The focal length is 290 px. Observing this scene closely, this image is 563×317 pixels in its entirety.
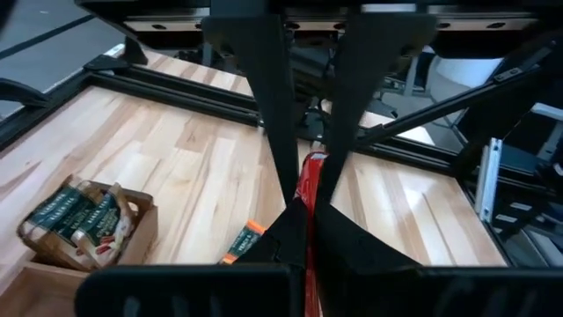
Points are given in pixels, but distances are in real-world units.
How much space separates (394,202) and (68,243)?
441 mm

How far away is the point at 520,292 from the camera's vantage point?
0.117 ft

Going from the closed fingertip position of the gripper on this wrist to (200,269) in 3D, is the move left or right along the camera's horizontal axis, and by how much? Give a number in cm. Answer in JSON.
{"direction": "left", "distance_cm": 2.1}

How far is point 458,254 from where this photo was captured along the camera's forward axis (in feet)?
1.400

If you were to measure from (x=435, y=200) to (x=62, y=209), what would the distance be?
0.542 metres

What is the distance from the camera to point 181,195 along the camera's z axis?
1.222 ft

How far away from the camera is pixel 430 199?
515 mm

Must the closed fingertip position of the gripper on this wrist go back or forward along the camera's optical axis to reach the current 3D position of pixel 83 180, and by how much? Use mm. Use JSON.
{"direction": "forward", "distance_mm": 154}

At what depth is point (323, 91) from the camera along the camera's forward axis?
18.62 inches

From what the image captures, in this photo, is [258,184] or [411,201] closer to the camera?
[258,184]

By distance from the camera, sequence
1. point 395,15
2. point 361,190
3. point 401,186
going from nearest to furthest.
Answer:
point 395,15, point 361,190, point 401,186

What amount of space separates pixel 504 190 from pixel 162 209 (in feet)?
2.248

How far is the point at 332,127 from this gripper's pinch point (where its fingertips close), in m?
0.034

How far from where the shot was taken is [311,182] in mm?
104

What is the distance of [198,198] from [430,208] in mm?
389

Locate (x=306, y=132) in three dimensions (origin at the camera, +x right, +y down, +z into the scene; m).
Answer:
(0.043, -0.053, 0.534)

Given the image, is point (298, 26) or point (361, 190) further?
point (361, 190)

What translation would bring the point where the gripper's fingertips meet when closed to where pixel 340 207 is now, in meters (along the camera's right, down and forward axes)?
(0.077, 0.052, 0.326)

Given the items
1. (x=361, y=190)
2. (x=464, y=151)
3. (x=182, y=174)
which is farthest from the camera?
(x=464, y=151)

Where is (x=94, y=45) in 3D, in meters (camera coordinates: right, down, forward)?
(-1.531, -0.936, 2.285)

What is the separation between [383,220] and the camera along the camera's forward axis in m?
0.439

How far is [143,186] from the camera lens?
368 millimetres

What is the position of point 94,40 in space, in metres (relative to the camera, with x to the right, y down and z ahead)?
(-1.566, -0.994, 2.336)

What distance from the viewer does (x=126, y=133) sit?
1.420ft

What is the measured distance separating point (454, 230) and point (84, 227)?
0.507 metres

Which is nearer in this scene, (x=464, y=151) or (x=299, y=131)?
(x=299, y=131)

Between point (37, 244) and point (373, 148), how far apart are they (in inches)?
20.42
